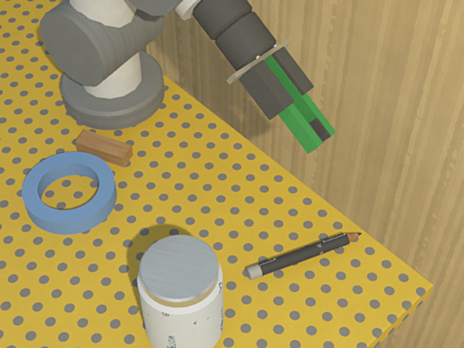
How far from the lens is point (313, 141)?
2.771ft

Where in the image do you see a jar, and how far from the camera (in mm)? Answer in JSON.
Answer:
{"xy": [181, 293], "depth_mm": 731}

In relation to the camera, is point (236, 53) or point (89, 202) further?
point (89, 202)

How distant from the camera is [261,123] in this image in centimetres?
140.3

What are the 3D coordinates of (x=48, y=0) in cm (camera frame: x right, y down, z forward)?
(-29.5, -27.9, 122.2)

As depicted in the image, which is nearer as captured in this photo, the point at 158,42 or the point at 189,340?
the point at 189,340

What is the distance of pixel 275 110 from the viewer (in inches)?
33.15

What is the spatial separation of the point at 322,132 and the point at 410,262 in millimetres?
497

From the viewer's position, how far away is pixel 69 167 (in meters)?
0.973

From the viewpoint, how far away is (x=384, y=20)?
3.339 feet

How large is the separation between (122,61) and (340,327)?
16.74 inches

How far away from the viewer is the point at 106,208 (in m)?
0.928

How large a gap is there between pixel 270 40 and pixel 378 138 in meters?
0.381

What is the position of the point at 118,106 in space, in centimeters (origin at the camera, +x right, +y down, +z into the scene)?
(-15.2, -9.1, 101.6)

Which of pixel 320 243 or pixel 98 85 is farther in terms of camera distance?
pixel 98 85

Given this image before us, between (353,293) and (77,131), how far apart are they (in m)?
0.432

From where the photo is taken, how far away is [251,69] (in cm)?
83.4

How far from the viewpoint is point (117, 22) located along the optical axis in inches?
36.58
